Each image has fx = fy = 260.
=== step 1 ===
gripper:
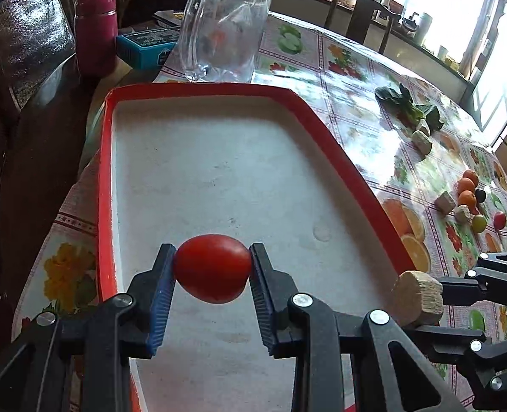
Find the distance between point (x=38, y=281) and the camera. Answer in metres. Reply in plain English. Measured from the camera, point (x=38, y=281) is 0.124 meters away.
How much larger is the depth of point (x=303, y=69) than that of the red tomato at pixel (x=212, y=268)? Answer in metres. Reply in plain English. The depth of point (x=303, y=69) minus the depth of the red tomato at pixel (x=212, y=268) comes out to 0.290 meters.
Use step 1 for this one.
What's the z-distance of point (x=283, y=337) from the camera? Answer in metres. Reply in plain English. Point (x=283, y=337) is at a depth of 0.074 meters.
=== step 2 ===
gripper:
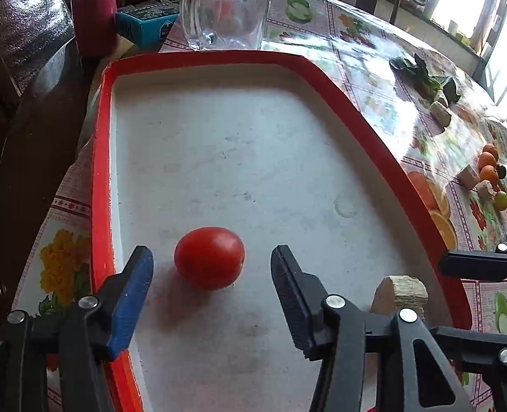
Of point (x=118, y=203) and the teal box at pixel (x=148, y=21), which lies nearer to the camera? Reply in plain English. Between point (x=118, y=203) and the teal box at pixel (x=148, y=21), the one more in the foreground is point (x=118, y=203).
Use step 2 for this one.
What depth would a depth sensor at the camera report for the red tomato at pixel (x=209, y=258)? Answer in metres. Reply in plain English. The z-distance from the camera to the red tomato at pixel (x=209, y=258) is 0.116 meters.
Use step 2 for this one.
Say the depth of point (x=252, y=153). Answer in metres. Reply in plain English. Point (x=252, y=153) is at a depth of 0.192 meters.
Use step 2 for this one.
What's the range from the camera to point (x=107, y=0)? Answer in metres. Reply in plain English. The camera is separated from point (x=107, y=0) by 0.233 meters.
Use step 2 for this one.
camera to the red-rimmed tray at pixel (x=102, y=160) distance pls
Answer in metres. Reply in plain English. Relative to the camera, the red-rimmed tray at pixel (x=102, y=160) sits at a depth of 0.135 meters.
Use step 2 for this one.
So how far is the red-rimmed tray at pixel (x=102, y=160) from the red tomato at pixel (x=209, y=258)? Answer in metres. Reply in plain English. Taking depth into account, the red-rimmed tray at pixel (x=102, y=160) and the red tomato at pixel (x=209, y=258) are 0.088 meters apart.
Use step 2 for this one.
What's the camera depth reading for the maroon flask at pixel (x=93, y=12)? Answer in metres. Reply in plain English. The maroon flask at pixel (x=93, y=12) has a depth from the camera of 0.232 meters.
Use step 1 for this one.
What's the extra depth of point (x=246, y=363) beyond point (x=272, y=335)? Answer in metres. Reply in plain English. The front-to-back separation from point (x=272, y=335) back to point (x=246, y=363) is 0.059 meters.
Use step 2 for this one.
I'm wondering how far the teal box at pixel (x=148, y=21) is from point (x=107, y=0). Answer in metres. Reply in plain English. The direct distance between point (x=107, y=0) and the teal box at pixel (x=148, y=21) works out to 0.088 meters.
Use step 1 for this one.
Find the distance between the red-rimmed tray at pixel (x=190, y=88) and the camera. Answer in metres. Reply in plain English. The distance between the camera and the red-rimmed tray at pixel (x=190, y=88) comes out to 0.243 meters.
